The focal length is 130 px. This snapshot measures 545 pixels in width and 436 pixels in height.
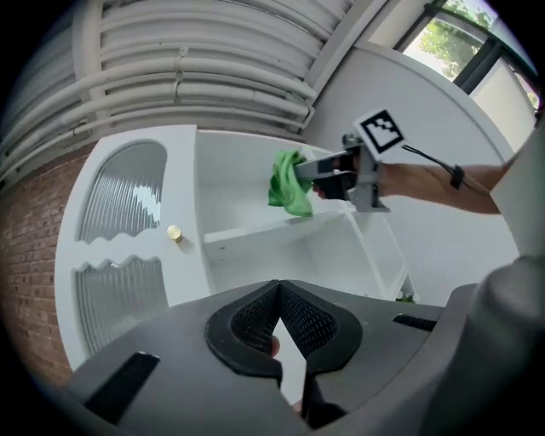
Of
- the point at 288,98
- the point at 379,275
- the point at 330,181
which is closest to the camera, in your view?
the point at 330,181

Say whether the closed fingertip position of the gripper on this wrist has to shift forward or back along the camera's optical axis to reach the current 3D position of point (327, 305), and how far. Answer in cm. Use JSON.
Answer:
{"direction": "back", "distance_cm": 4.5}

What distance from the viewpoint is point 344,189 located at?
0.689 feet

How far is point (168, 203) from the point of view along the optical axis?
170mm

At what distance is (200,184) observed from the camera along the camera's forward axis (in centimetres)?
46.6

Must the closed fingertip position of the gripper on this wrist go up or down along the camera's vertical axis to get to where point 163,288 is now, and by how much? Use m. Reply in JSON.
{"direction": "down", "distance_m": 0.037}

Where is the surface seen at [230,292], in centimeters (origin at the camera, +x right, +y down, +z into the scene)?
(-3.3, 5.5, 8.4)

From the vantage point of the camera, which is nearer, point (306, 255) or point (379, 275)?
point (379, 275)

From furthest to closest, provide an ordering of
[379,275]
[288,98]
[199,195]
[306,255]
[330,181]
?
[288,98] > [306,255] > [199,195] > [379,275] > [330,181]

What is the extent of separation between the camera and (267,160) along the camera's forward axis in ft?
1.630

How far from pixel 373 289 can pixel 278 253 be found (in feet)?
1.141

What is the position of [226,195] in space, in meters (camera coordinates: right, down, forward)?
(-0.203, -0.091, 0.509)

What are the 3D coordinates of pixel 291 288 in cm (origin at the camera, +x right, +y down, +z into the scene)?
(1.3, 5.5, 9.2)

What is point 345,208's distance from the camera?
382mm

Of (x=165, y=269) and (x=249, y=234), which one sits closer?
(x=165, y=269)

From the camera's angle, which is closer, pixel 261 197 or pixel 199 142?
pixel 199 142

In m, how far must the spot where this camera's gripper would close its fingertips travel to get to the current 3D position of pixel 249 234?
0.128

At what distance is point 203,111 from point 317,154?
2.655 feet

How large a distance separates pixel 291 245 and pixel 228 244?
0.327 meters

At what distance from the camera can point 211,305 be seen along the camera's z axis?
65mm

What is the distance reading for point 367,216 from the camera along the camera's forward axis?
552 mm

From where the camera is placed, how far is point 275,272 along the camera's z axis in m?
0.443

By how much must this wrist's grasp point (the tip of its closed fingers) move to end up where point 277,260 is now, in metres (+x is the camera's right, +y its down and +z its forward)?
(-0.001, 0.107, 0.357)

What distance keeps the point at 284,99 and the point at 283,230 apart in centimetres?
127.0

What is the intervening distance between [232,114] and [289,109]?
1.439 ft

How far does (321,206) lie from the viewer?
45.1cm

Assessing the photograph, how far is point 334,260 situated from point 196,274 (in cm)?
43.3
